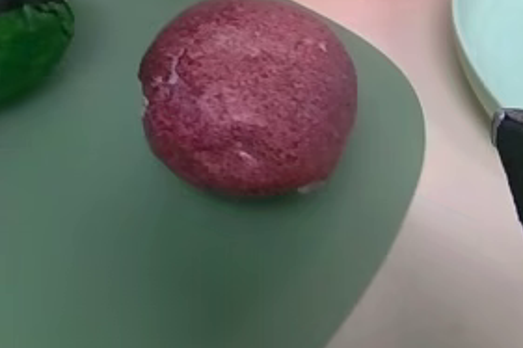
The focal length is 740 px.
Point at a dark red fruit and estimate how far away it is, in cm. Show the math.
Location: (246, 79)
Opposite edges: (144, 96), (356, 96)
Apparent size = 356 − 144 = 212 px
Physical size ≈ 5.8 cm
Distance = focal length × physical size ÷ apparent size = 740 × 5.8 ÷ 212 = 20.2 cm
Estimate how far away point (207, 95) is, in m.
0.194
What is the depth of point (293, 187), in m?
0.201
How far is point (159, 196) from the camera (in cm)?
22.4
